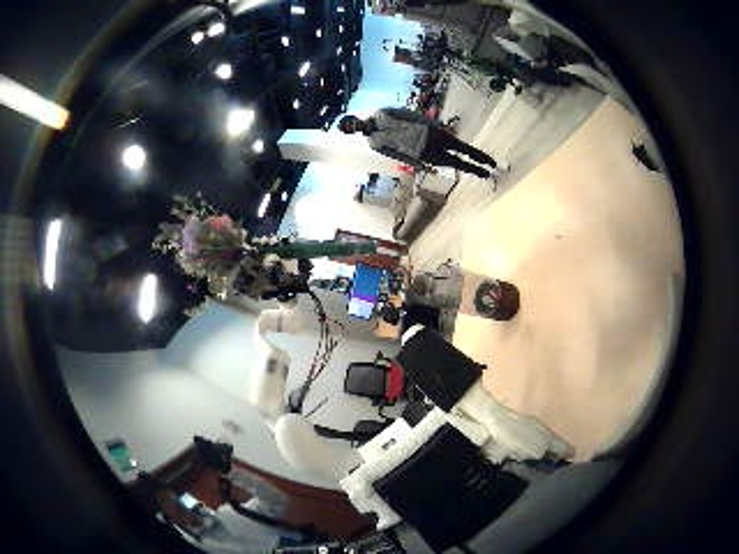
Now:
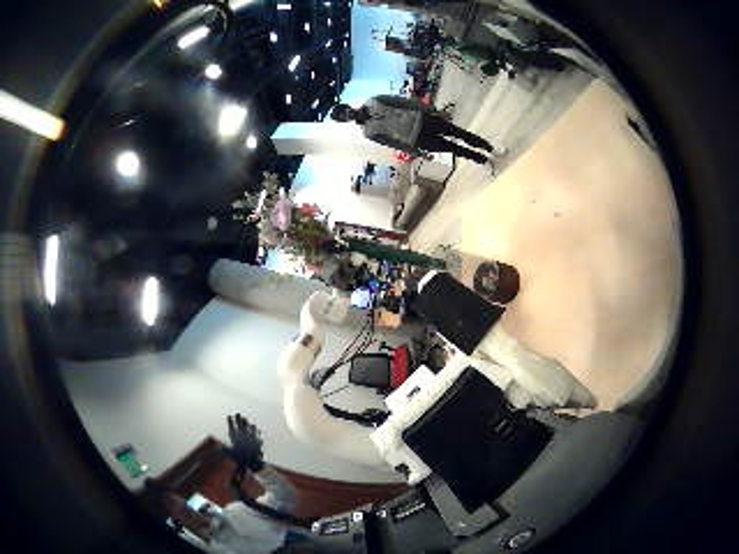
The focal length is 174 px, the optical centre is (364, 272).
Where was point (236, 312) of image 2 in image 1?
[235, 314]
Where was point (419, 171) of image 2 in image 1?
[421, 184]
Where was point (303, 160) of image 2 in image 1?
[308, 167]
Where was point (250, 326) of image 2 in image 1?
[247, 330]
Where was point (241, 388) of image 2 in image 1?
[234, 392]
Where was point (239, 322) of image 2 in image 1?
[237, 323]
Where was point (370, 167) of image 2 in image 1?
[374, 177]
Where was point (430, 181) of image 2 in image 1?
[432, 194]
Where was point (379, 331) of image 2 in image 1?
[378, 341]
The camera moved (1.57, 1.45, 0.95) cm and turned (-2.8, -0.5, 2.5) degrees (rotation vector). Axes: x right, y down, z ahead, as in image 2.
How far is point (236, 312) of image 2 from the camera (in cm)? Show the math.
Match in image 1: (235, 314)
Lens distortion: too large to triangulate
Estimated depth ≈ 219.7 cm
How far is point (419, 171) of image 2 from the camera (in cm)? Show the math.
Match in image 1: (421, 184)
Lens distortion: too large to triangulate
Estimated depth ≈ 250.8 cm
